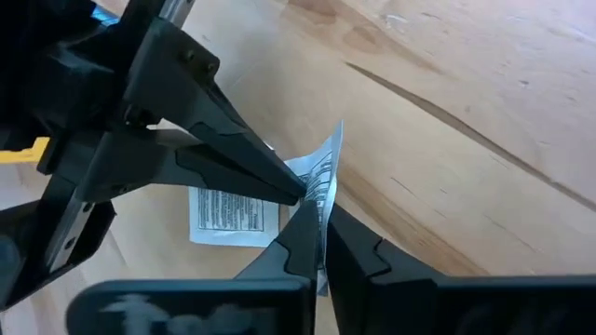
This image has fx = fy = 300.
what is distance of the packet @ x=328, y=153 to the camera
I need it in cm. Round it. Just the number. 12
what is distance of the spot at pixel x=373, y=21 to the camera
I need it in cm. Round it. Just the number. 13
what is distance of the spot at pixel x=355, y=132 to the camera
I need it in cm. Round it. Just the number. 12
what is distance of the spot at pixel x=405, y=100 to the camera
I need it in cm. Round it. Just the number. 11
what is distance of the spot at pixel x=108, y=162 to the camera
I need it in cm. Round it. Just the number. 11
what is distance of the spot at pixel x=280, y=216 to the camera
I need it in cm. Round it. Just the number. 14
